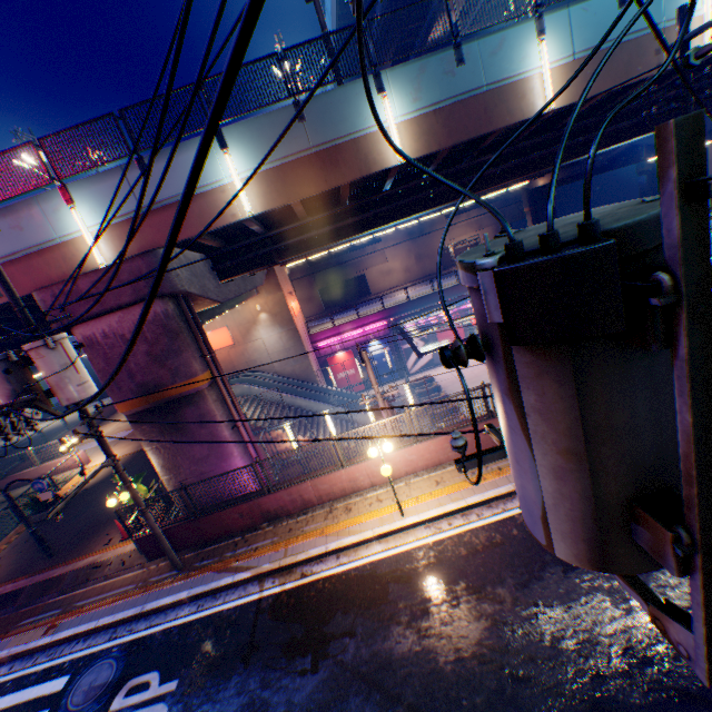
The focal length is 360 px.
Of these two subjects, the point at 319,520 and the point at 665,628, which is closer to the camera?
the point at 665,628

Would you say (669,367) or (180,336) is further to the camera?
(180,336)

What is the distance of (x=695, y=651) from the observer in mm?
1507

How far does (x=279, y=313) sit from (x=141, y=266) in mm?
17917

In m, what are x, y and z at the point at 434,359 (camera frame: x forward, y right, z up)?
(35.22, 7.76, -0.39)

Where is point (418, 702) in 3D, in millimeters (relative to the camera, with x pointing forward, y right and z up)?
(6250, 1104, -6084)

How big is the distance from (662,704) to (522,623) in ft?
6.81

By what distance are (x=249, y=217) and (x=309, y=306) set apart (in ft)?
139

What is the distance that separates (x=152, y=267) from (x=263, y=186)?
4.22 metres

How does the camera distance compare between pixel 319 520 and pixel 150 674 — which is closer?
pixel 150 674

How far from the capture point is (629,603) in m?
6.61

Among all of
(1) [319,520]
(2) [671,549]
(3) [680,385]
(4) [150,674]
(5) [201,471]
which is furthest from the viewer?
(5) [201,471]

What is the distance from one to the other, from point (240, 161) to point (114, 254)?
504cm

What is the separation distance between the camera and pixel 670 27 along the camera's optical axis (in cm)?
1080

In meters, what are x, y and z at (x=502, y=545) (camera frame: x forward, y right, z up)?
(8.53, 3.51, -4.55)

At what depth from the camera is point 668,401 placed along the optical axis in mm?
1441

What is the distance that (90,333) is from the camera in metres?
11.3

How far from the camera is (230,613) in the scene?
9.23 m

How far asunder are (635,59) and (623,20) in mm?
1135

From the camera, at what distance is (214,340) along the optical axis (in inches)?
1132

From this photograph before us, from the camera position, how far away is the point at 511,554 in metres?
8.25

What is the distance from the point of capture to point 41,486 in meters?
13.0

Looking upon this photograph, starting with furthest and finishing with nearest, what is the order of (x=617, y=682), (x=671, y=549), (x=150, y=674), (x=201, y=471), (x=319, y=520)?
(x=201, y=471) → (x=319, y=520) → (x=150, y=674) → (x=617, y=682) → (x=671, y=549)
